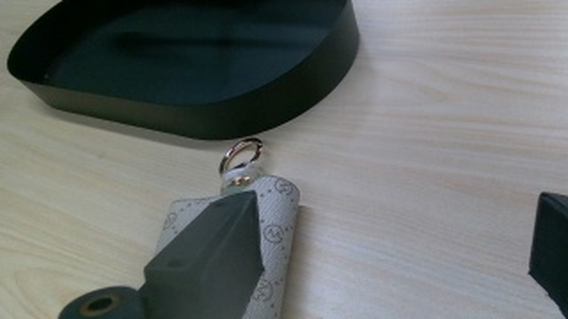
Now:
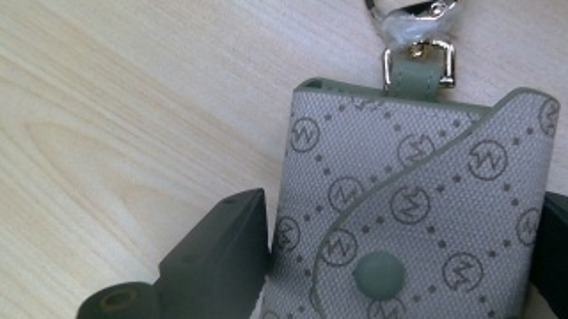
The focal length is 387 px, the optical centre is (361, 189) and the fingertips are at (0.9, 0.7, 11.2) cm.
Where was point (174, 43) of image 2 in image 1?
[122, 211]
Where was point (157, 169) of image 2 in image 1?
[91, 278]
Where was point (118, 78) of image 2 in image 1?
[84, 235]
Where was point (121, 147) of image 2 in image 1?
[72, 272]
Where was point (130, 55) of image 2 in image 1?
[95, 222]
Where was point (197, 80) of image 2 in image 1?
[129, 226]
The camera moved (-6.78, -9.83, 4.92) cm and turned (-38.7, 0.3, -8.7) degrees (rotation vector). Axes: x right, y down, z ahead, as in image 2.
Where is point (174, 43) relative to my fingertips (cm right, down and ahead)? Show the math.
In image 1: (122, 211)
Lens distortion: small
Corrected for the turn = (122, 211) rotated by (38.7, -0.3, 8.7) degrees = (77, -140)
Shift in y = -140 - 43 = -183 px
Pixels from centre = -140 - 189 = -329 px
Depth = (focal length · move down - pixels from centre · move ahead) / shift = (387 · (-9.83) - (-329) · 4.92) / (-183) = (-3804.21 - (-1618.68)) / (-183) = -2185.53 / (-183) = 11.9 cm
Right of the camera = (x - centre x) · depth / focal length = (174 - 361) · 11.9 / 387 = -5.8 cm
Down from the camera = (y - centre y) · depth / focal length = (43 - 189) · 11.9 / 387 = -4.5 cm
Offset = (right, down, depth) - fingertips = (-5.8, -4.5, 11.9) - (0.9, 0.7, 11.2) = (-6.7, -5.2, 0.7) cm
Between the fingers? no
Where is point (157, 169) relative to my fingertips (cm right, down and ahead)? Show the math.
In image 1: (91, 278)
Lens distortion: small
Corrected for the turn = (91, 278) rotated by (38.7, -0.3, 8.7) degrees = (65, -48)
Shift in y = -48 - 169 = -217 px
Pixels from centre = -48 - 189 = -237 px
Depth = (focal length · move down - pixels from centre · move ahead) / shift = (387 · (-9.83) - (-237) · 4.92) / (-217) = (-3804.21 - (-1166.04)) / (-217) = -2638.17 / (-217) = 12.2 cm
Right of the camera = (x - centre x) · depth / focal length = (157 - 361) · 12.2 / 387 = -6.4 cm
Down from the camera = (y - centre y) · depth / focal length = (169 - 189) · 12.2 / 387 = -0.6 cm
Offset = (right, down, depth) - fingertips = (-6.4, -0.6, 12.2) - (0.9, 0.7, 11.2) = (-7.3, -1.3, 1.0) cm
Between the fingers? no
